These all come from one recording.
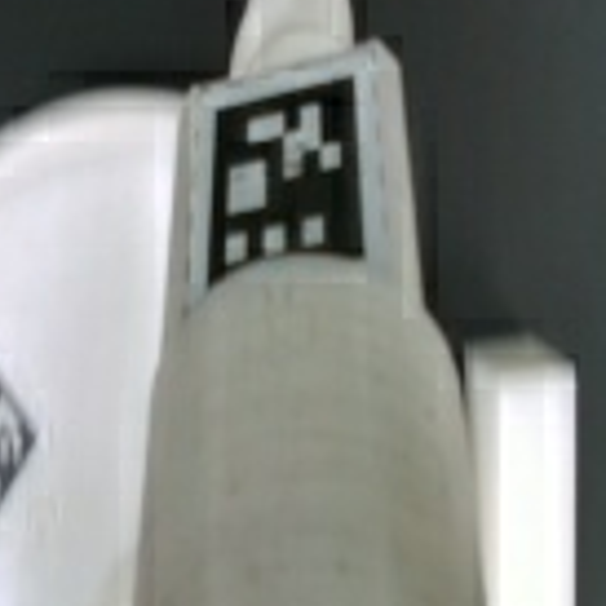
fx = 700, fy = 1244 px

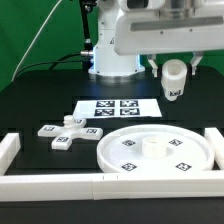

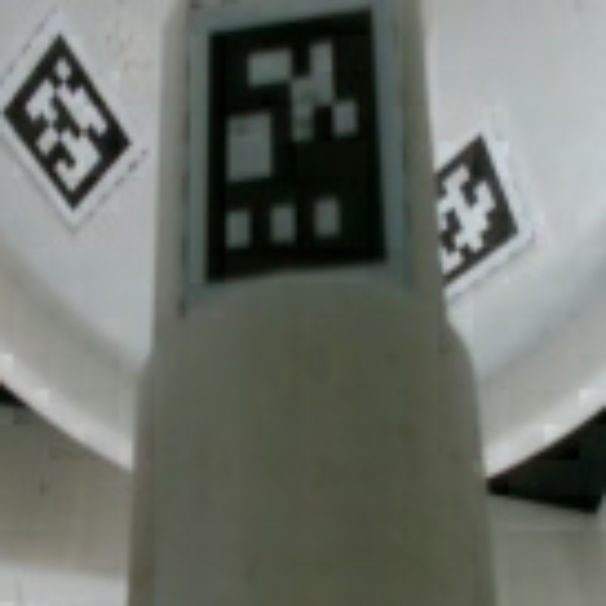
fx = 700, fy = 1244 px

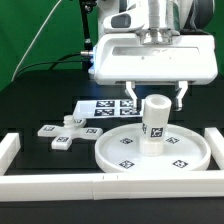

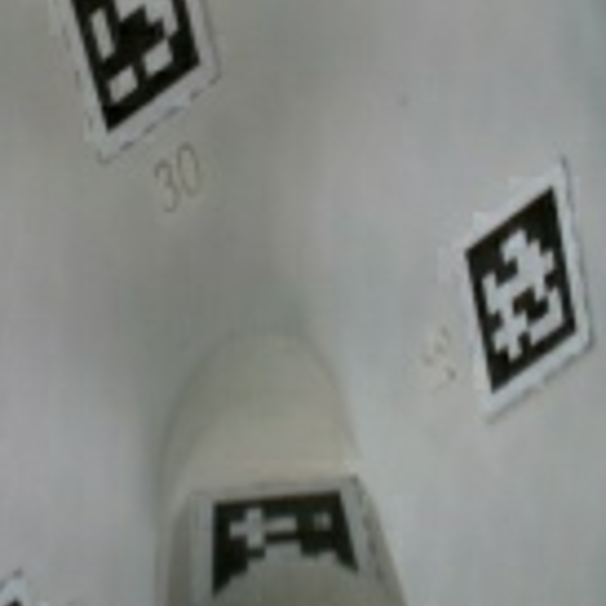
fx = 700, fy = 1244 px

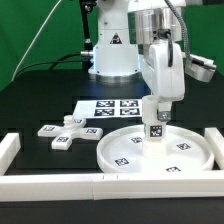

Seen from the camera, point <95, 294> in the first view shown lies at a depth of 8.0 in.
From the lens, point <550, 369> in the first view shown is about 7.7 in away.
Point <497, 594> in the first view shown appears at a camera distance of 7.6 in.
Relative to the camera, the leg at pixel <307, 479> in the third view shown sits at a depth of 2.5 in.
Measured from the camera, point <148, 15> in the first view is 7.9 in away.
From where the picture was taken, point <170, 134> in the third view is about 3.1 in away.
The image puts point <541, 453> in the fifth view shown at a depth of 6.4 in.
